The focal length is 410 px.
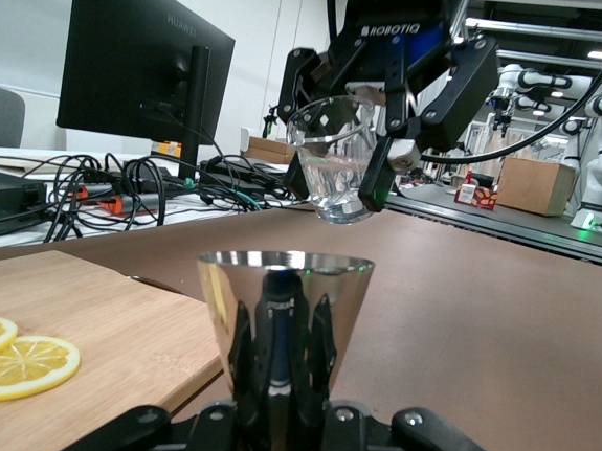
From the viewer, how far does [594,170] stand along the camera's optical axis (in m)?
2.143

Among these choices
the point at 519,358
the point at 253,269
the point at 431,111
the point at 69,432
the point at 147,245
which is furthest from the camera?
the point at 147,245

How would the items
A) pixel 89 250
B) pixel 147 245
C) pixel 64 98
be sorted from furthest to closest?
pixel 64 98, pixel 147 245, pixel 89 250

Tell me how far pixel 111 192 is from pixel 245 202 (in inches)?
11.97

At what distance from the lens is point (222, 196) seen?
92.9 cm

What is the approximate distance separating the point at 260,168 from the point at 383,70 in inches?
39.92

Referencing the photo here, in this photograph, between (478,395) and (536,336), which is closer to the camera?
(478,395)

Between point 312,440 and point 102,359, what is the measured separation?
20.3 centimetres

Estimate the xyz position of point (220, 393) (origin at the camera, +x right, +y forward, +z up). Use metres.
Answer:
(-0.054, 0.270, -0.112)

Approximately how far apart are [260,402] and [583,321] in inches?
25.80

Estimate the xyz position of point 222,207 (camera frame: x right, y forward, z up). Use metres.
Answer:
(-0.171, 0.895, 0.039)

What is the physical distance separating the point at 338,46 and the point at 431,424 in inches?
10.45

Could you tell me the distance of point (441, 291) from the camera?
58.6cm

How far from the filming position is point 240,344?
8.9cm

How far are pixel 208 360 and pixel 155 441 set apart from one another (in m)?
0.184

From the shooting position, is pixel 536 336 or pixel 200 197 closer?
pixel 536 336

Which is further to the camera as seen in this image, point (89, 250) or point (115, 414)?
point (89, 250)

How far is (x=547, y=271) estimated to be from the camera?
87.0cm

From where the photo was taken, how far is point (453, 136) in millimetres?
246

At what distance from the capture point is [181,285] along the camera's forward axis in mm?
436

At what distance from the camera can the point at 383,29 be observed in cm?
27.9

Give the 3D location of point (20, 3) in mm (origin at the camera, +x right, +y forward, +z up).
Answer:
(-1398, 2081, 1107)

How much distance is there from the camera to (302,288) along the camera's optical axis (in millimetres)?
86
